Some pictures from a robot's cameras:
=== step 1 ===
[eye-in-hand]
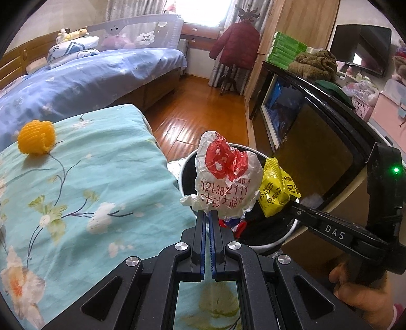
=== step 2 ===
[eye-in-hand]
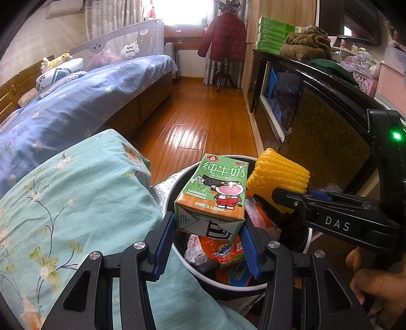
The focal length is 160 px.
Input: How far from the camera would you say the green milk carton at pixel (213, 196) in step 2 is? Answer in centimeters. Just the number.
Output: 10.5
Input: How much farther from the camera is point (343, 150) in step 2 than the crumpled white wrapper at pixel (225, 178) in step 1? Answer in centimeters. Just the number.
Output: 13.0
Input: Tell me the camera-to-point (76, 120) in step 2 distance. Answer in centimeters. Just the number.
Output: 46.4
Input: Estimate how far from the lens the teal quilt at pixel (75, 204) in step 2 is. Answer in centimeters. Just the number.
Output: 16.0
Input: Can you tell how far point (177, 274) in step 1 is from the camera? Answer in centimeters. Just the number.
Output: 6.3
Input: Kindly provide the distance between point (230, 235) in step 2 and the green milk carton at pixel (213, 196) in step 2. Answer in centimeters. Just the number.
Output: 2.9
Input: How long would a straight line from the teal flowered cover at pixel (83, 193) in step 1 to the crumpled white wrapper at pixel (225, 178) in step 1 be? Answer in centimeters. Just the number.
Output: 15.5
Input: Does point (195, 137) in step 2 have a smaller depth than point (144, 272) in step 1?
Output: No.
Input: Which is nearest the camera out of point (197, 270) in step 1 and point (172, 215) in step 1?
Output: point (197, 270) in step 1
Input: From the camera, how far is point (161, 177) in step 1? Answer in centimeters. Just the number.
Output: 19.2
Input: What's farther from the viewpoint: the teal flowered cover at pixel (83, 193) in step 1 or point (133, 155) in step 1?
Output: point (133, 155) in step 1
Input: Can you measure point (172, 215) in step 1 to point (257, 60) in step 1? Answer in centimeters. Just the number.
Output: 189.4
